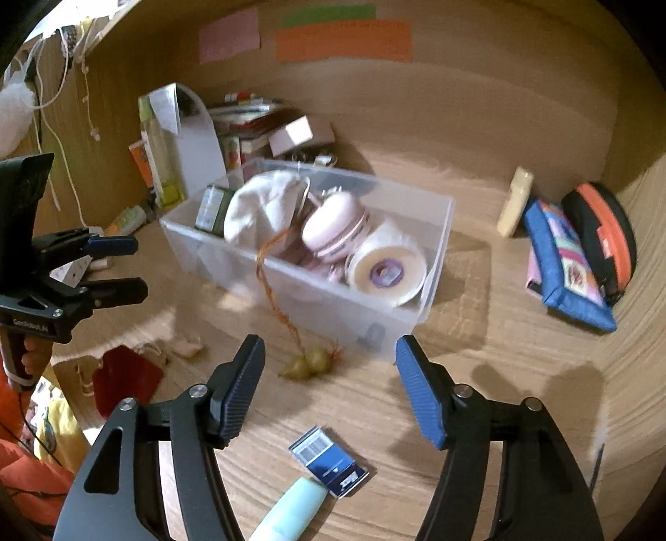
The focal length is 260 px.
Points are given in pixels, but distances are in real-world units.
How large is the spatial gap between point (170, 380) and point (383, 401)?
0.587 ft

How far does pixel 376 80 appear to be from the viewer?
0.275 m

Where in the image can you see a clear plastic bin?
(441, 233)

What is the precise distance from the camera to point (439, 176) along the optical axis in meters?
0.337

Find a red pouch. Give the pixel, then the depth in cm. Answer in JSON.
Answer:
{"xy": [124, 383], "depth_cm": 15.5}

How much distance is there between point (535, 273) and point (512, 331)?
0.270 ft

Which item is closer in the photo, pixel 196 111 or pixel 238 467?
pixel 238 467

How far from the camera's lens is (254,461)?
13.9 centimetres

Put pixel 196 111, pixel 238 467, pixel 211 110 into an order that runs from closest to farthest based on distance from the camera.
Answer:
pixel 238 467, pixel 196 111, pixel 211 110

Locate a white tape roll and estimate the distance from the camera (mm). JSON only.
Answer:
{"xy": [387, 271], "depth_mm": 204}

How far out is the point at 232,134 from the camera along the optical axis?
0.305 metres

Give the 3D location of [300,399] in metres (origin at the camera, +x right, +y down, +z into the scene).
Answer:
(-0.021, 0.091, 0.174)

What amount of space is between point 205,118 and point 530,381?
0.469 meters

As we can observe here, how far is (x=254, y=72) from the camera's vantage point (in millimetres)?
318

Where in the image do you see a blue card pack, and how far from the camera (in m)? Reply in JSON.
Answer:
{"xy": [328, 462], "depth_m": 0.134}

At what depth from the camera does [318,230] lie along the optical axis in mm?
202

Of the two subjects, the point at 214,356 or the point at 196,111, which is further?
the point at 196,111

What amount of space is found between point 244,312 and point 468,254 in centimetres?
26.1

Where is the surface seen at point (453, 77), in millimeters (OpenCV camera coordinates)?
(161, -257, 228)

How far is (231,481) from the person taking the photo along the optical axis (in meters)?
0.126

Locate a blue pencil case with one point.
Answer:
(566, 262)

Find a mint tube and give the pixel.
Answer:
(287, 516)

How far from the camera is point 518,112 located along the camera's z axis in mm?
214
